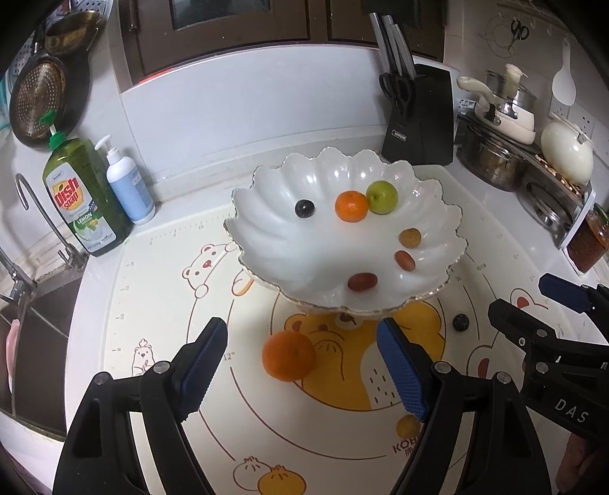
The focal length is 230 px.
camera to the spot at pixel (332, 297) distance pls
around 9in
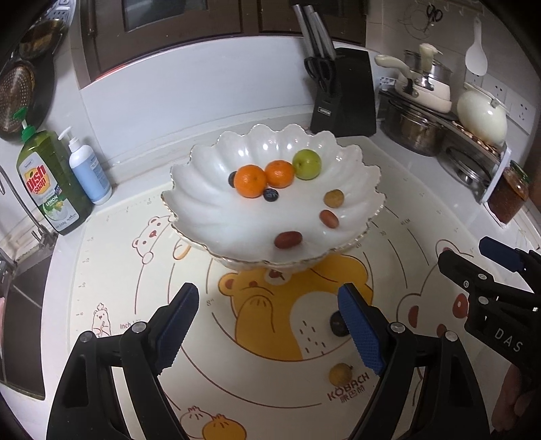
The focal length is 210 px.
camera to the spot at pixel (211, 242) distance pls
around 9in
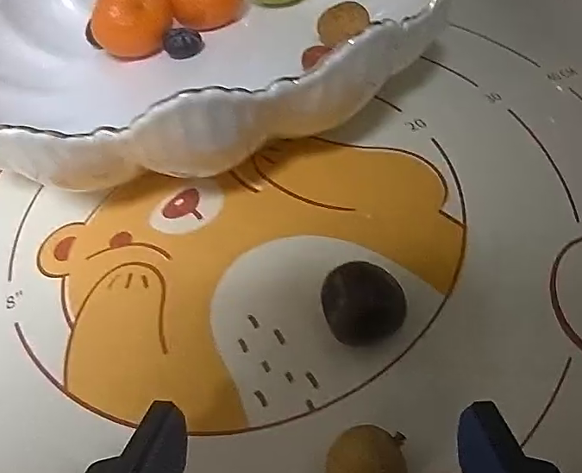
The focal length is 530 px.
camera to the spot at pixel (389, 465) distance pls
around 5in
